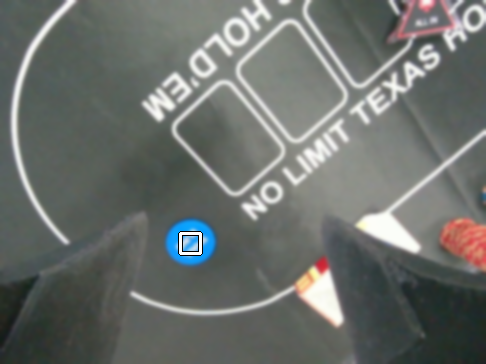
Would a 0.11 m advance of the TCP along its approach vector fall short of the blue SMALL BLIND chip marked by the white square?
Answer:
no
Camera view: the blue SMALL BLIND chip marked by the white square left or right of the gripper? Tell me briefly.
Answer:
Hmm, left.
